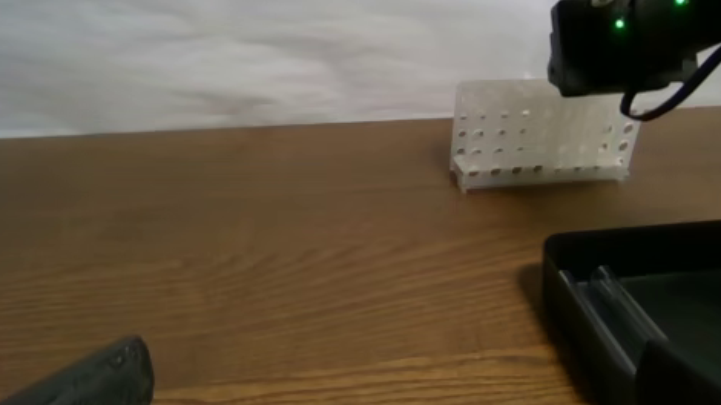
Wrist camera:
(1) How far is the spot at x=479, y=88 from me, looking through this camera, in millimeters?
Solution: It's about 457 millimeters away.
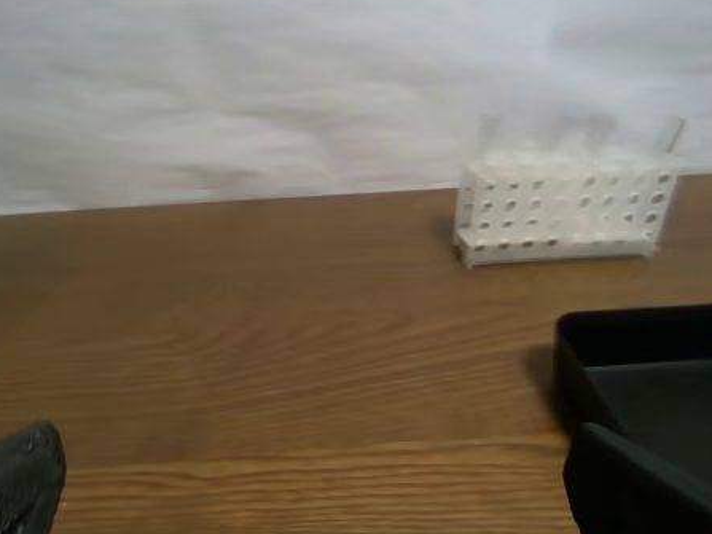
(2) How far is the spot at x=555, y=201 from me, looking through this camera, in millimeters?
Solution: It's about 463 millimeters away.
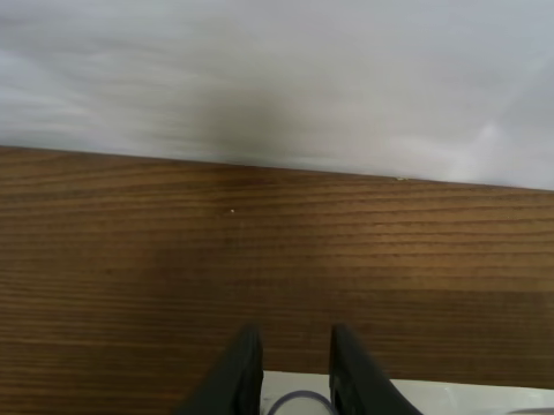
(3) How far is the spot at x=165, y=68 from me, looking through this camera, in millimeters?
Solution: It's about 197 millimeters away.
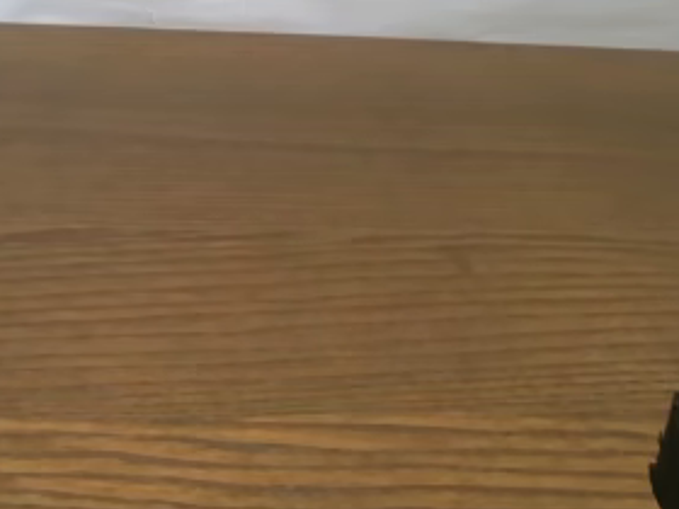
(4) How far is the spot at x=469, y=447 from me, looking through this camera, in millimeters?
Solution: It's about 316 millimeters away.
